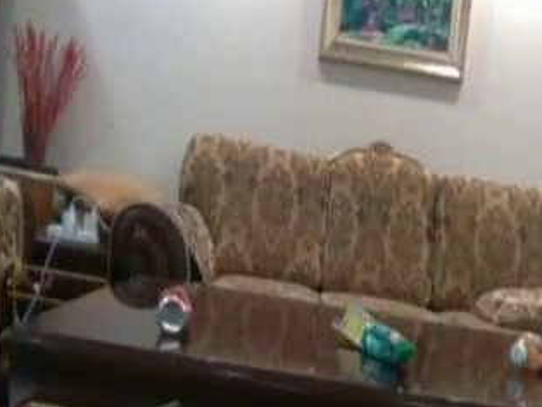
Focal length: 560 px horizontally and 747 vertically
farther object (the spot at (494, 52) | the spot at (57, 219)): spot at (494, 52)
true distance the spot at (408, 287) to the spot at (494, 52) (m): 1.16
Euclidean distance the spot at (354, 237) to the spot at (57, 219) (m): 1.42
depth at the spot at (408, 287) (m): 2.73
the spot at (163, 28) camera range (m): 3.17
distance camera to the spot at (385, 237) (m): 2.78
